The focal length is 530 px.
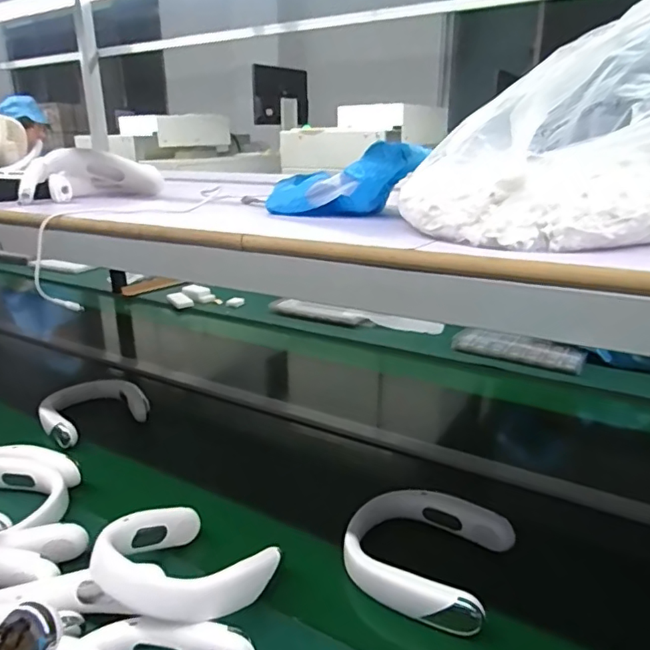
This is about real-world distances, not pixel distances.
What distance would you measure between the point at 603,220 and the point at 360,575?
1.772ft

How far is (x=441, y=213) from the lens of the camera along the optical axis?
466mm

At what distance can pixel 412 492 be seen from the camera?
827 millimetres

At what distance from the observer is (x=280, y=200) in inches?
26.66

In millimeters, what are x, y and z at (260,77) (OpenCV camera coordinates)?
(-315, -1202, 2570)

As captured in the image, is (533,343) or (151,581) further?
(533,343)

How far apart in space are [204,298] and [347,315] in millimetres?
579

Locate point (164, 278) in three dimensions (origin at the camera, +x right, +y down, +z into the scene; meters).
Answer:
(-0.628, -0.184, 2.076)

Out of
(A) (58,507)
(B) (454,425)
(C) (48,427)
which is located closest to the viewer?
(A) (58,507)

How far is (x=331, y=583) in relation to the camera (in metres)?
0.757

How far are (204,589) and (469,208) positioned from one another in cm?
49.0

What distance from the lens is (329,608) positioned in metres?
0.740

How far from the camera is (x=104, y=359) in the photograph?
1573mm

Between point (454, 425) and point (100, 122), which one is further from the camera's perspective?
point (454, 425)

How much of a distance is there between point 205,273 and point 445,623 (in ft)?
5.281

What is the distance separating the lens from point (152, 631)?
0.575 m

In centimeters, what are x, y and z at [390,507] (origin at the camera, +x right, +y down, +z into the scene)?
(10.2, 28.5, 82.5)

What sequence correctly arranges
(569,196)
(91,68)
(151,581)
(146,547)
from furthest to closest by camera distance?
(91,68)
(146,547)
(151,581)
(569,196)

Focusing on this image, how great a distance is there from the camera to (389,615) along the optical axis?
0.712 metres

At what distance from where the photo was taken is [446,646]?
66.6 cm

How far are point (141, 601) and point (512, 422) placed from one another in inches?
63.37

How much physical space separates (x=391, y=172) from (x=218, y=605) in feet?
1.742

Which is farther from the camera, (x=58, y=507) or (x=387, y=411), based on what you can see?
(x=387, y=411)
